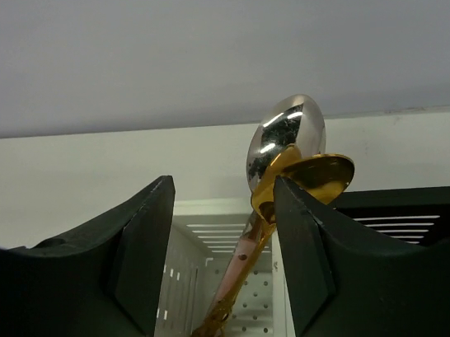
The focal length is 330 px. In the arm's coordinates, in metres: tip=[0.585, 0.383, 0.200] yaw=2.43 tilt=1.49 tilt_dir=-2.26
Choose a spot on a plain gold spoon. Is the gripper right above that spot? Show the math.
Plain gold spoon: at (318, 175)
Where the gripper would land: (247, 229)
Gap right in the image: about 0.042 m
Gap up in the image: about -0.001 m
Image right, in the arm's axes = (cos(yaw), sin(yaw)) = (cos(2.43), sin(2.43)) = (-0.757, 0.653)
Image up, in the arm's axes = (-sin(yaw), cos(yaw)) = (-0.653, -0.757)
Move = gap right * image right + gap up * image up = 0.042 * (-0.757, 0.653) + (-0.001) * (-0.653, -0.757) = (-0.031, 0.028) m
Goal = tip + move = (0.585, 0.383) + (-0.031, 0.028) = (0.554, 0.411) m
Length of the move = sqrt((-0.031)^2 + 0.028^2) = 0.042 m
Lined up (within 0.02 m)? 0.042 >= 0.02, so no
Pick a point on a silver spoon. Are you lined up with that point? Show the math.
Silver spoon: at (287, 134)
Where the gripper would land: (247, 229)
Gap right in the image: about 0.032 m
Gap up in the image: about 0.026 m
Image right, in the arm's axes = (cos(yaw), sin(yaw)) = (cos(2.43), sin(2.43)) = (-0.757, 0.653)
Image up, in the arm's axes = (-sin(yaw), cos(yaw)) = (-0.653, -0.757)
Move = gap right * image right + gap up * image up = 0.032 * (-0.757, 0.653) + 0.026 * (-0.653, -0.757) = (-0.041, 0.001) m
Goal = tip + move = (0.585, 0.383) + (-0.041, 0.001) = (0.544, 0.384) m
Length of the move = sqrt((-0.041)^2 + 0.001^2) = 0.041 m
Lined up (within 0.02 m)? 0.041 >= 0.02, so no
